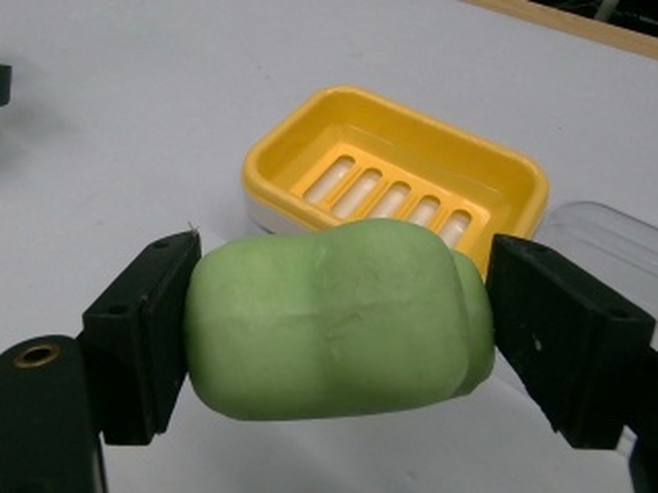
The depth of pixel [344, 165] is 25.1cm.
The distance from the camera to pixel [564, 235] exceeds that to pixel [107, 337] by 17.0cm.
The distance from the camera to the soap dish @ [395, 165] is 25.0cm.
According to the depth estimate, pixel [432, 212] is 23.4cm from the camera.
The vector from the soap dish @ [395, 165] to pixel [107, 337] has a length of 20.6cm.
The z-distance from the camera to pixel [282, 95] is 30.1cm.
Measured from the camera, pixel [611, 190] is 26.0cm away.
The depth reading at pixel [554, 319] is 7.8cm.
